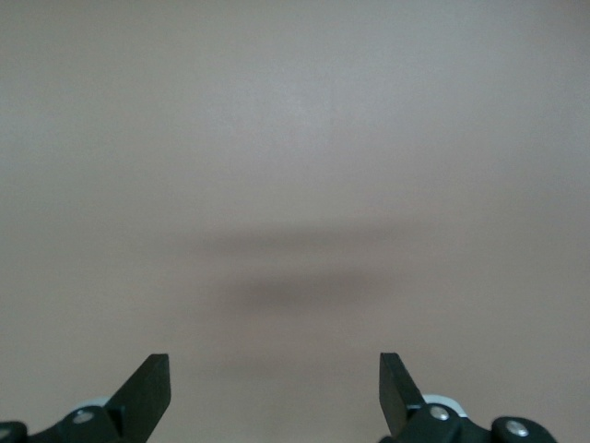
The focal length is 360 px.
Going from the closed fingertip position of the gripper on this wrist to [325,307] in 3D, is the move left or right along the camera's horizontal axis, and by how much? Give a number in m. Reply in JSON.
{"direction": "right", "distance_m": 0.054}

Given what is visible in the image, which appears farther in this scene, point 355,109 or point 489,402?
point 489,402

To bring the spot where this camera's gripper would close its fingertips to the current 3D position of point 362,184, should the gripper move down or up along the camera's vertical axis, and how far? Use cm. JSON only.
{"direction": "up", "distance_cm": 12.3}

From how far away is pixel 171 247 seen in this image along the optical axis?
1.799ft

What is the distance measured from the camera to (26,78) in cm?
50.2

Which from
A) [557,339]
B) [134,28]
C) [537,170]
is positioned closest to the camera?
[134,28]

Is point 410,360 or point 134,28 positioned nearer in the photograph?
point 134,28

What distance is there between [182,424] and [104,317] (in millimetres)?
225

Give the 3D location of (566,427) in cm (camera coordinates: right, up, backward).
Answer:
(45.2, -34.0, -59.9)

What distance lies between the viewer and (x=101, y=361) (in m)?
0.583

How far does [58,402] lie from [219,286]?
348 mm

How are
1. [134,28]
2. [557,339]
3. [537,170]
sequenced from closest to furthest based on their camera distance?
[134,28] < [537,170] < [557,339]

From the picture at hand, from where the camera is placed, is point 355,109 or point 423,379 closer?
point 355,109

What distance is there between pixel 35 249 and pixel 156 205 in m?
0.205

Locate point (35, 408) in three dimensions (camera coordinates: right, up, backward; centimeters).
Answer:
(-44.2, -30.8, -59.8)

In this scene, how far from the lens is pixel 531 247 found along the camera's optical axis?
0.544 metres

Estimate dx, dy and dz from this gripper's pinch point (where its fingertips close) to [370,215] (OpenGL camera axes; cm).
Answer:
(11.9, 7.7, -37.3)

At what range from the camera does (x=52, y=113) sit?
0.511m

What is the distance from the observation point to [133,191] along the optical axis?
0.533m

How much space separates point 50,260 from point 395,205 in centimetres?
54.0

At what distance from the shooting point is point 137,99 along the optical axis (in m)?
0.507

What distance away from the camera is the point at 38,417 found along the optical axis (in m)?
0.600

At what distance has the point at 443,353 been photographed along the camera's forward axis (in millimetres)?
575

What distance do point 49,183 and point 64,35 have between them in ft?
0.687

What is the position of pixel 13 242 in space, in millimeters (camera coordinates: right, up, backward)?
(-439, -26, -547)

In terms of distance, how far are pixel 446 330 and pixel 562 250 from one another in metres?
0.215

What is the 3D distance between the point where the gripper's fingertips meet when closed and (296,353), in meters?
0.438
